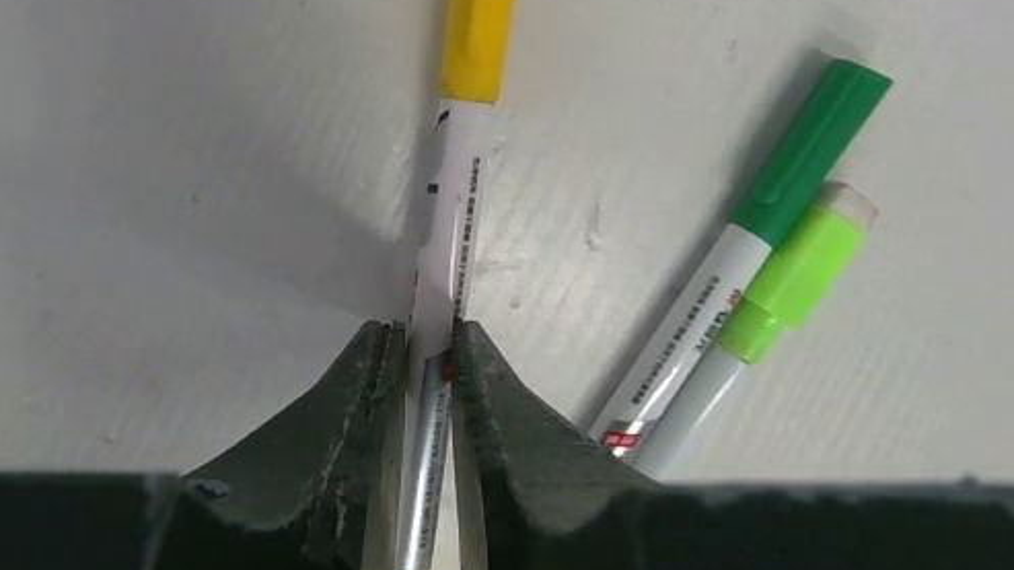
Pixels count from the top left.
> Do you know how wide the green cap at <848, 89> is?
0.01m.
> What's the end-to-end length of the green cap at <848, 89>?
0.04m.
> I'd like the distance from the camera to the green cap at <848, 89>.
0.16m.
